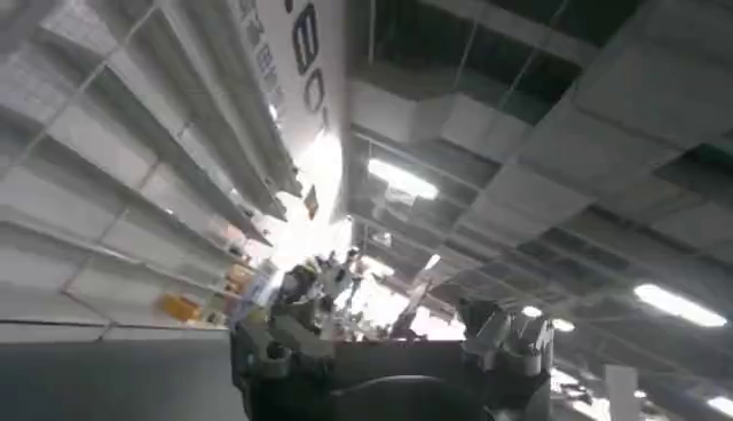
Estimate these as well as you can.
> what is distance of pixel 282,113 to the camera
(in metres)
About 3.534 m
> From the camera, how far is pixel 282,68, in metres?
About 3.174 m
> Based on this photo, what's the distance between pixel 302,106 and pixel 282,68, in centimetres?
About 71.2 cm
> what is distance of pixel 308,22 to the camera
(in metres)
About 3.211 m
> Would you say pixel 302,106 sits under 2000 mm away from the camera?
Nope
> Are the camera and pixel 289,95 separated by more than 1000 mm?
Yep
